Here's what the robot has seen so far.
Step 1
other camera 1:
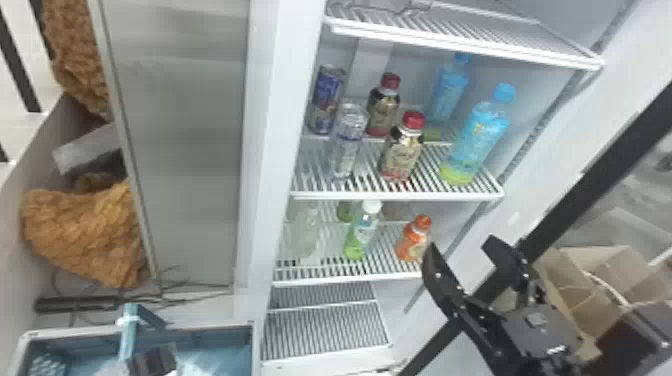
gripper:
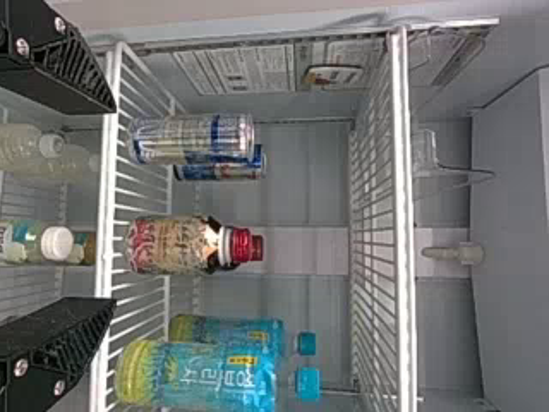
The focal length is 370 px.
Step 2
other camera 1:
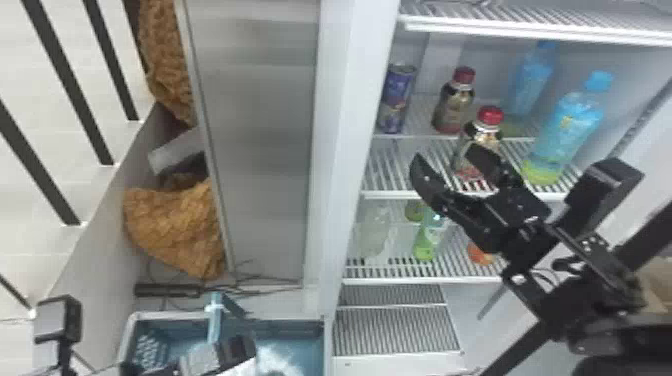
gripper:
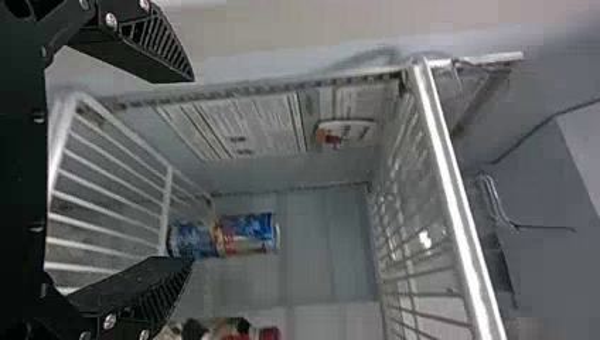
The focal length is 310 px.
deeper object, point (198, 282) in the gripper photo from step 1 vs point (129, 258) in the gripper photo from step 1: Point (198, 282) in the gripper photo from step 1
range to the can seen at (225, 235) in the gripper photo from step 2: 14.3 inches
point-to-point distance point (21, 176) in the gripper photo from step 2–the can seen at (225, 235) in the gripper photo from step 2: 11.9 inches
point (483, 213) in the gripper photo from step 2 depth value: 19.9 inches
